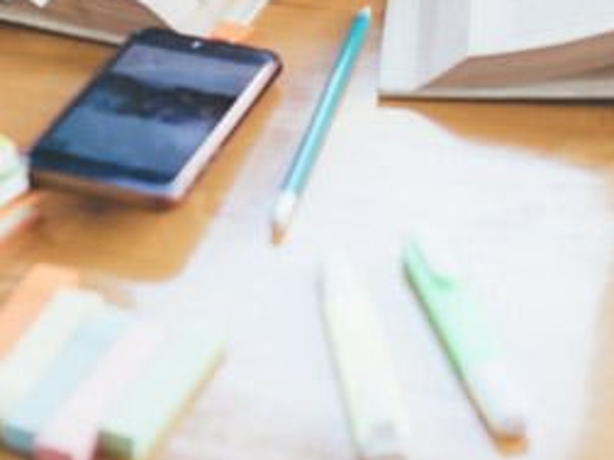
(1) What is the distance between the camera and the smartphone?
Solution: approximately 1.106m
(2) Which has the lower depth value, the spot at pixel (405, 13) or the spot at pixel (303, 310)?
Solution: the spot at pixel (303, 310)
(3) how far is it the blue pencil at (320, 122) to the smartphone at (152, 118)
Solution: approximately 0.075m
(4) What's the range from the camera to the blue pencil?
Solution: approximately 1.123m
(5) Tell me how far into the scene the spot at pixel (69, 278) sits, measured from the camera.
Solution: approximately 1.027m
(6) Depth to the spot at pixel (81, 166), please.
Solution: approximately 1.079m
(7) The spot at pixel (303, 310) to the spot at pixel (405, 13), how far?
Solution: approximately 0.222m
